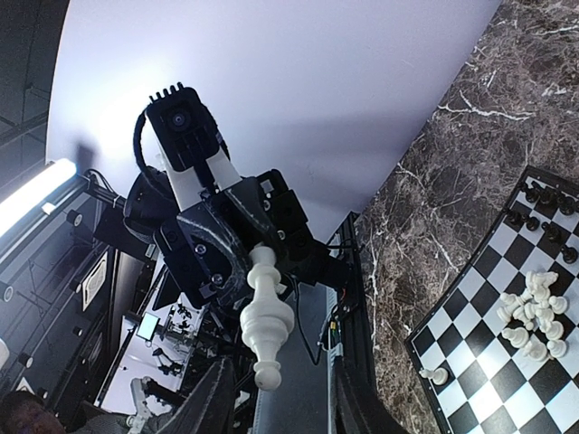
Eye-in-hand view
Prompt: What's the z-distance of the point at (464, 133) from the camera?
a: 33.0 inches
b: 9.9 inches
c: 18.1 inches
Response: c

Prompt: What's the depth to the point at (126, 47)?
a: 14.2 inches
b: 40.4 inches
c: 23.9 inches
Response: c

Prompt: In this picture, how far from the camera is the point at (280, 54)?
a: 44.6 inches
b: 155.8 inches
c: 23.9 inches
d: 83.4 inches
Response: c

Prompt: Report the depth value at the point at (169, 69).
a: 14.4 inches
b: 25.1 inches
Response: b

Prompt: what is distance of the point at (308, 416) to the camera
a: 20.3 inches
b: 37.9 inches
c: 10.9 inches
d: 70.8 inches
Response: a

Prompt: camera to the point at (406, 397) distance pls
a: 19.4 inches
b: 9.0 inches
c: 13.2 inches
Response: c

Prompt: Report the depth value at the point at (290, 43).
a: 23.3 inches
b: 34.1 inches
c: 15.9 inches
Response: a

